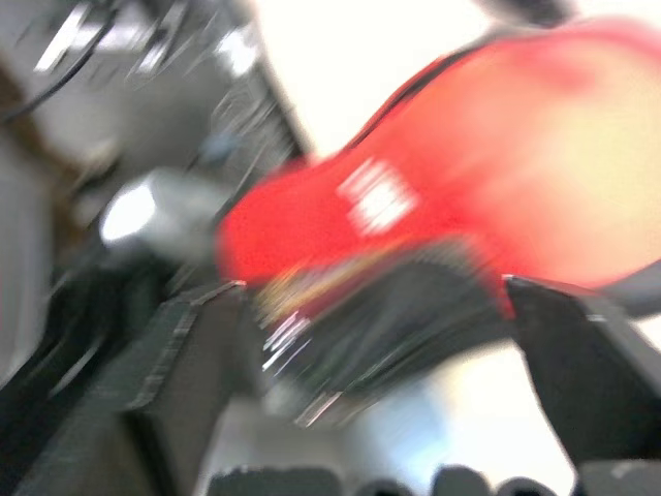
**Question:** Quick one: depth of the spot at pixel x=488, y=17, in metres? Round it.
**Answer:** 0.27m

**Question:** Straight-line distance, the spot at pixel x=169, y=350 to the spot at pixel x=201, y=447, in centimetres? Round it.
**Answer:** 2cm

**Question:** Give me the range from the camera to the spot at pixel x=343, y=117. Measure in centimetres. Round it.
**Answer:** 25cm

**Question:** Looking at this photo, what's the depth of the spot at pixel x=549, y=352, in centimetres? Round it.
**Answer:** 9cm

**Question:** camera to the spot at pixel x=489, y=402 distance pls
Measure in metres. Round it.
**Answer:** 0.18m

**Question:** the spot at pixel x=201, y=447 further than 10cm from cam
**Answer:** nope

